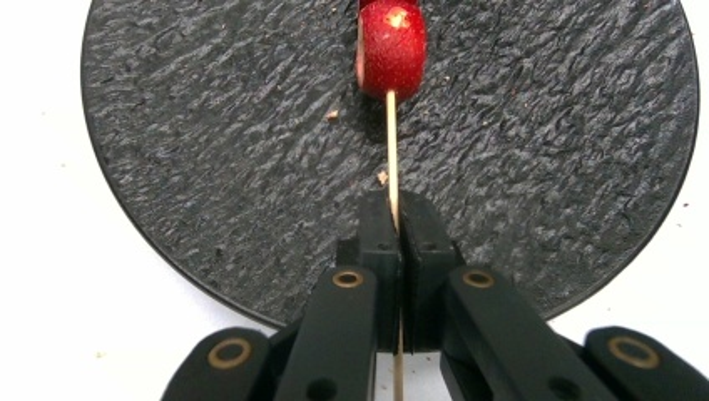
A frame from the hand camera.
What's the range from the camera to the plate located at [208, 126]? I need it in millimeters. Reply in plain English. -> Along the camera's viewing axis, the plate located at [208, 126] is 122 millimetres out.
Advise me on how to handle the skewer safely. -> Grip it gently along its shaft and keep the tip pointed away from people.
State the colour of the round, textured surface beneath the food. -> The round, textured surface is black.
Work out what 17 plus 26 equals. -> 43
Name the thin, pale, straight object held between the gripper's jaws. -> A wooden skewer
